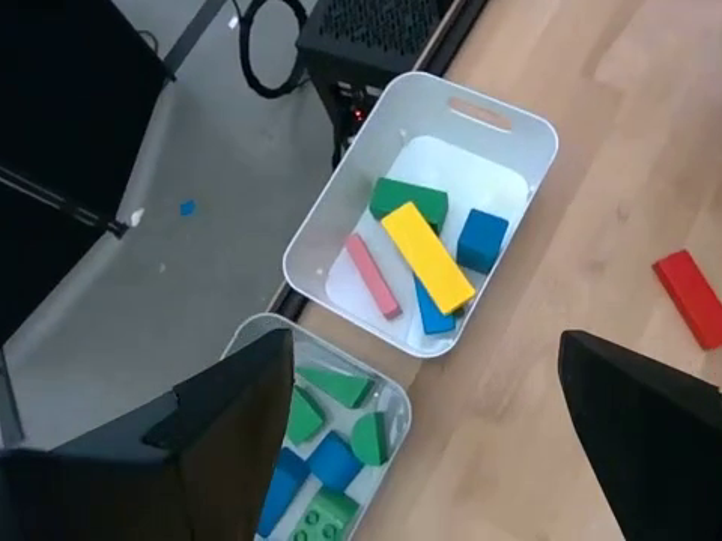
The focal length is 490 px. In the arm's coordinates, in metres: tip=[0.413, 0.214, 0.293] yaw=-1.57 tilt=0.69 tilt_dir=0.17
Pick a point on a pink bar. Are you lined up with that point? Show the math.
Pink bar: pixel (373, 277)
Spot straight below the gripper: (449, 418)
Offset right in the picture ≈ -0.055 m
Offset up in the picture ≈ 0.109 m
Picture right, in the arm's axes = (cos(yaw), sin(yaw)) = (cos(-1.57), sin(-1.57)) = (0.001, -1.000)
Picture up, in the arm's axes = (-sin(yaw), cos(yaw)) = (1.000, 0.001)
Move = offset right × picture right + offset up × picture up = -0.055 × (0.001, -1.000) + 0.109 × (1.000, 0.001) = (0.109, 0.055) m
Target = tip + move = (0.413, 0.214) + (0.109, 0.055) = (0.522, 0.269) m
Length of the move = √(0.109² + 0.055²) = 0.122 m
Lined up (within 0.02 m)? 0.122 ≥ 0.02, so no
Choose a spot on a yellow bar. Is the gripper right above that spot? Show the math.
Yellow bar: pixel (427, 257)
Spot straight below the gripper: (449, 418)
Offset right in the picture ≈ -0.010 m
Offset up in the picture ≈ 0.114 m
Picture right, in the arm's axes = (cos(yaw), sin(yaw)) = (cos(-1.57), sin(-1.57)) = (0.001, -1.000)
Picture up, in the arm's axes = (-sin(yaw), cos(yaw)) = (1.000, 0.001)
Move = offset right × picture right + offset up × picture up = -0.010 × (0.001, -1.000) + 0.114 × (1.000, 0.001) = (0.114, 0.010) m
Target = tip + move = (0.413, 0.214) + (0.114, 0.010) = (0.527, 0.224) m
Length of the move = √(0.114² + 0.010²) = 0.114 m
Lined up (within 0.02 m)? 0.114 ≥ 0.02, so no
